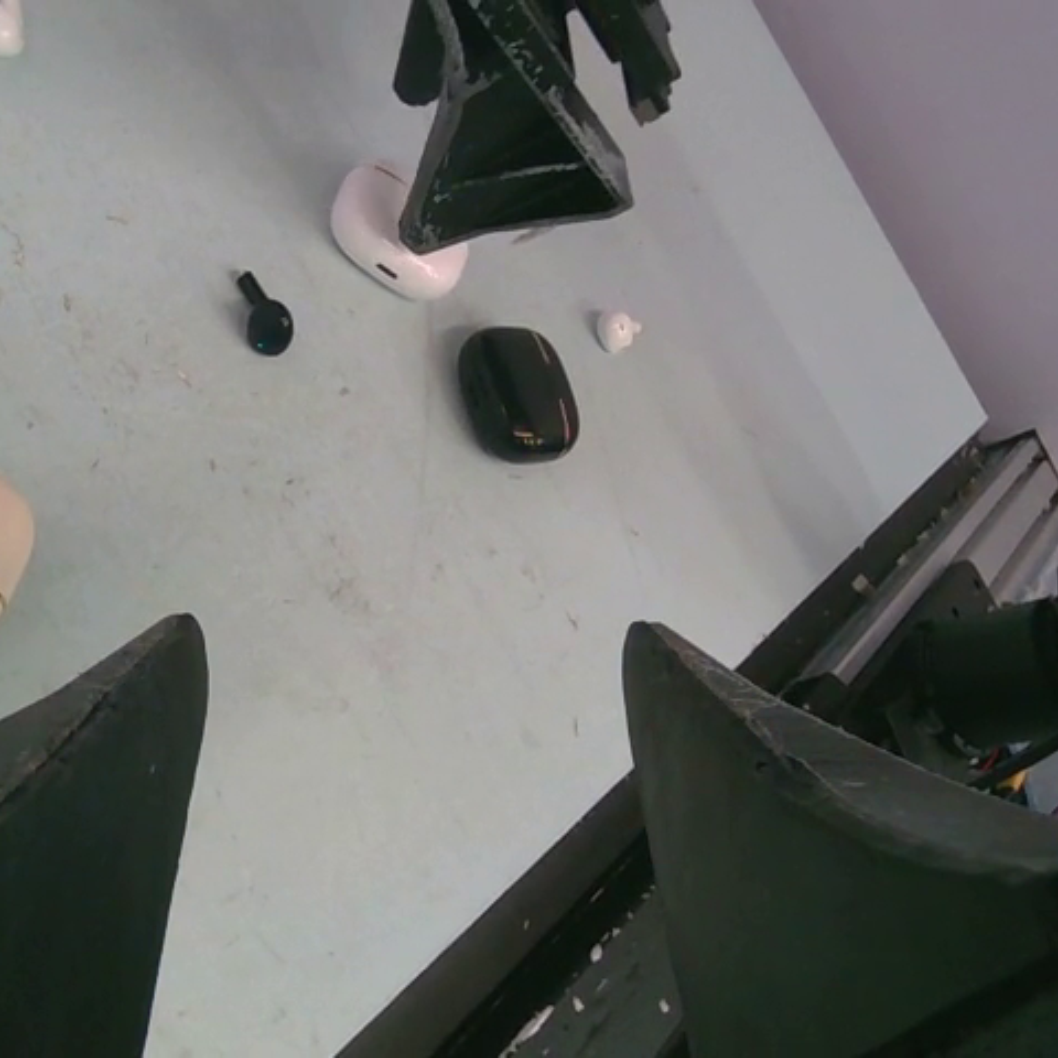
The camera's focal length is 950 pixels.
The black case — how wide is it in reality (millimeters)?

40 millimeters

